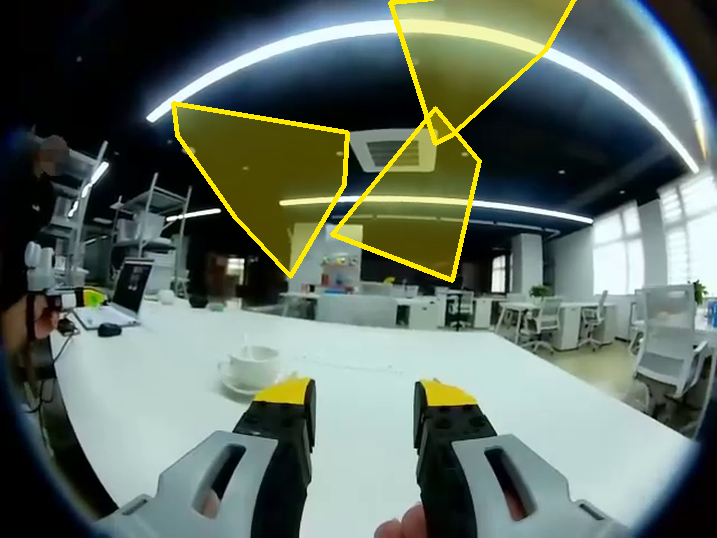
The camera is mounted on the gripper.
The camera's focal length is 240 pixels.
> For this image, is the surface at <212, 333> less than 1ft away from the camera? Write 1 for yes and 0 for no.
0
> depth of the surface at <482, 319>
16.8ft
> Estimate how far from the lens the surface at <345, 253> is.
14.6ft
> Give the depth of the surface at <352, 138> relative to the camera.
7.4ft
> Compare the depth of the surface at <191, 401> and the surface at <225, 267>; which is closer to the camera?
the surface at <191, 401>
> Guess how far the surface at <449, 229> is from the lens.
18.0ft
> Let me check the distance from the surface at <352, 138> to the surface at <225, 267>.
14.1ft
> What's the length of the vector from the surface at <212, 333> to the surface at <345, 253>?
12.5ft
